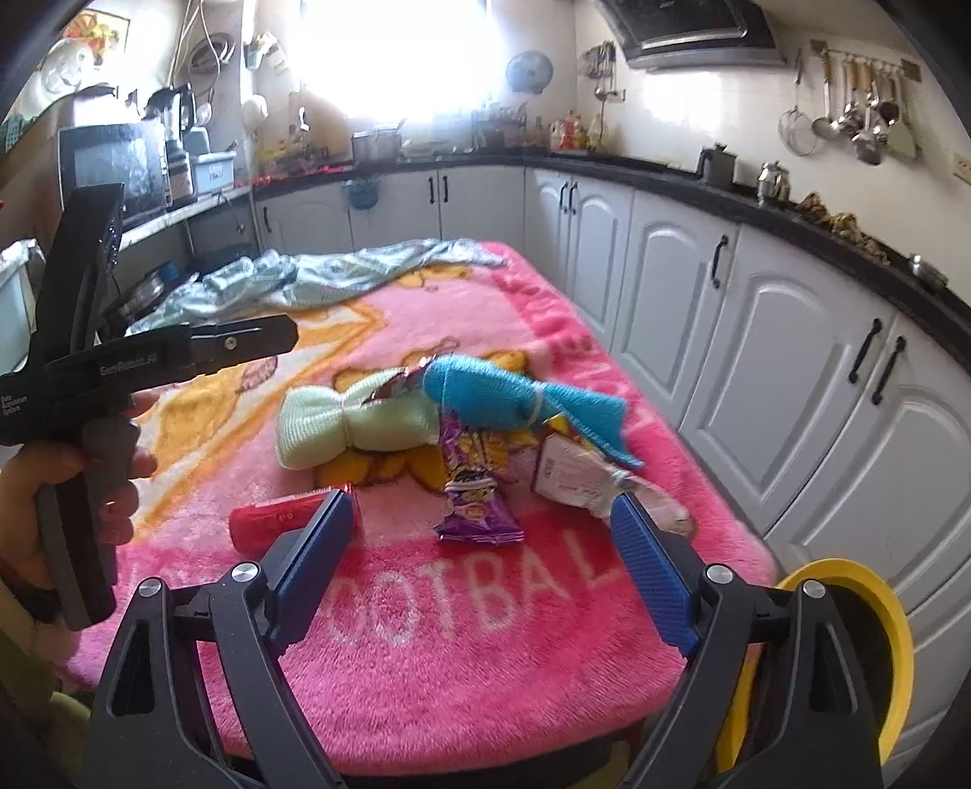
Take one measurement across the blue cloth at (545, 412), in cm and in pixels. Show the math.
Physical span ≈ 15.6 cm
Opposite edges: (423, 378), (620, 433)
Span in pixels = √((620 − 423)² + (433 − 378)²) = 205 px
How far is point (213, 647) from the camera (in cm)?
14.5
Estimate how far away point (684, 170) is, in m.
1.179
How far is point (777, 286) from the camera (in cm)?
53.2
